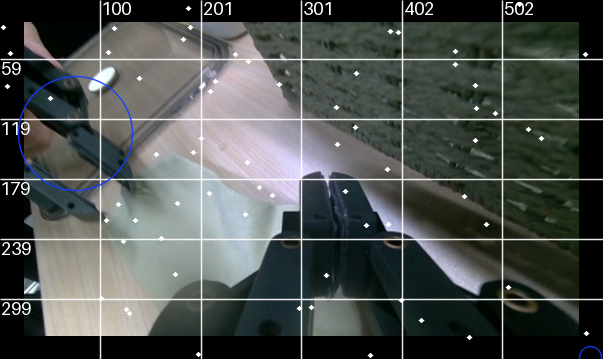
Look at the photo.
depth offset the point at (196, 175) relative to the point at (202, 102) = -0.040 m.
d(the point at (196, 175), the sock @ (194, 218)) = 0.031 m.
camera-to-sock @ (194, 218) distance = 0.165 m.
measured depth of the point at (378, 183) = 0.132 m.
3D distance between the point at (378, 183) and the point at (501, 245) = 0.052 m.
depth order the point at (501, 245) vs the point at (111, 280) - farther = The point at (111, 280).
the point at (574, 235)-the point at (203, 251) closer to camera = The point at (574, 235).
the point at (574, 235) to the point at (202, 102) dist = 0.225 m.
